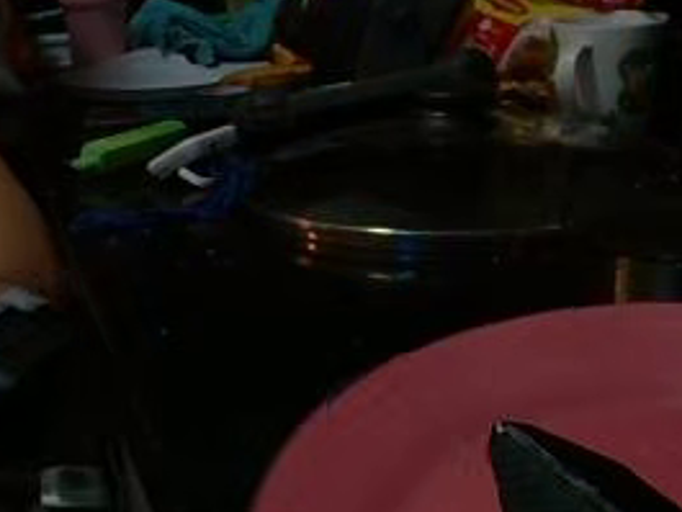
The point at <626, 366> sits 34.0 cm from the camera.
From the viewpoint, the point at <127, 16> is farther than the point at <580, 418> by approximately 81.1 cm.
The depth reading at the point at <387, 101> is 77.7 cm.
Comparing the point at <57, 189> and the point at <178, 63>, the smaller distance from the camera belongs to the point at <57, 189>.
